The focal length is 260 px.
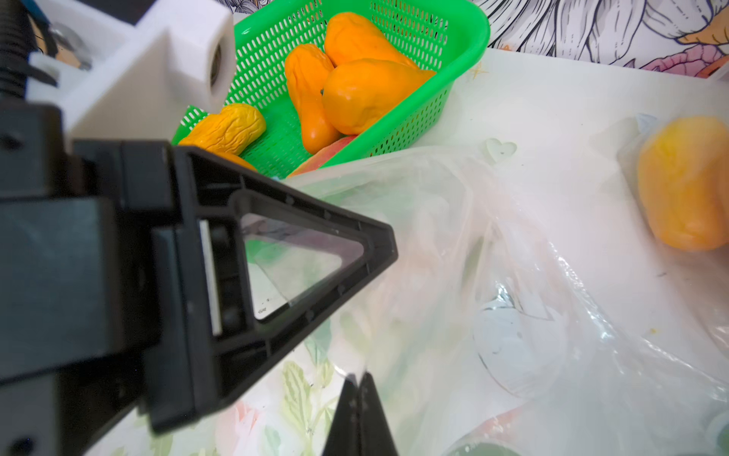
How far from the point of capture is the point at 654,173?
0.23 meters

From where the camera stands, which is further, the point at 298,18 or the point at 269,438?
the point at 298,18

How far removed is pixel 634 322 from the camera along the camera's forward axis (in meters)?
0.21

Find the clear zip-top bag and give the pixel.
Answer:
(453, 257)

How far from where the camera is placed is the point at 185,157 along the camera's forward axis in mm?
65

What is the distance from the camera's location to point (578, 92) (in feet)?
1.03

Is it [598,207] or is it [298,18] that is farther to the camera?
[298,18]

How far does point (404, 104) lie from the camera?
0.756 ft

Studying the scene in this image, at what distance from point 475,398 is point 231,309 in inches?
8.62

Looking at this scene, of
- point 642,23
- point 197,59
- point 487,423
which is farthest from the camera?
point 642,23

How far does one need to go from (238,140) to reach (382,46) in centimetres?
21.2

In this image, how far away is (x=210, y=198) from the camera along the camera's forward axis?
7.3 centimetres

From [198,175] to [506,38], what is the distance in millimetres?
467

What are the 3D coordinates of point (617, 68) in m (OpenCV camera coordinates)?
(0.323, -0.198, 0.317)

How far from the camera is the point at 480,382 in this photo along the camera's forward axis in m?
0.21

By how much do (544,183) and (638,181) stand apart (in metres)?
0.08

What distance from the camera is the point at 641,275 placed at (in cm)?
22.7

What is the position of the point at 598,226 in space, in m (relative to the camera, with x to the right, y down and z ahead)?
(0.236, -0.011, 0.249)
